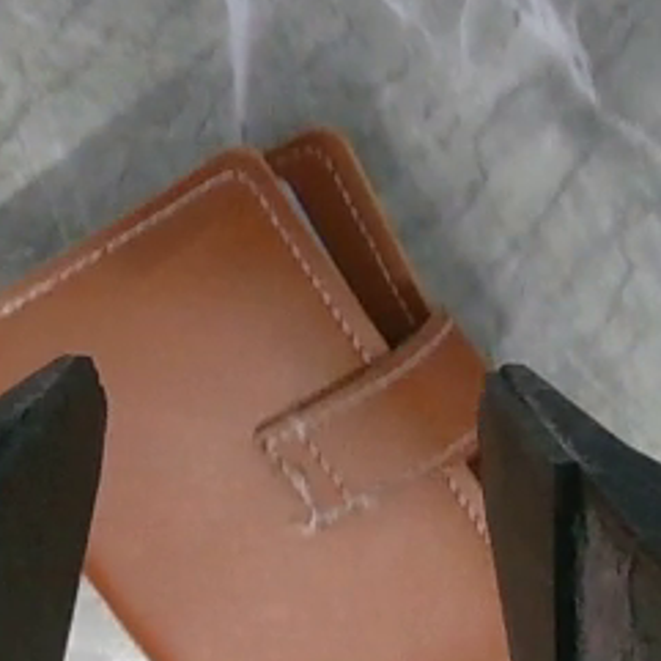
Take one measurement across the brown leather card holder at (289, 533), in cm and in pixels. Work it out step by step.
True size ≈ 7.8 cm
Edges: (94, 580), (469, 346)
Apparent size = √((469 − 94)² + (580 − 346)²) = 442 px
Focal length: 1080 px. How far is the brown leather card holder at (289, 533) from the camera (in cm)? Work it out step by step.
Depth = focal length × true size ÷ apparent size = 1080 × 7.8 ÷ 442 = 19.1 cm
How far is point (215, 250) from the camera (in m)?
0.168
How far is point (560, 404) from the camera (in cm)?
12.3
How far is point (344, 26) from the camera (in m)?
0.180
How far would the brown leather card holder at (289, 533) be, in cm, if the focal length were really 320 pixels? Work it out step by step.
Depth = focal length × true size ÷ apparent size = 320 × 7.8 ÷ 442 = 5.6 cm
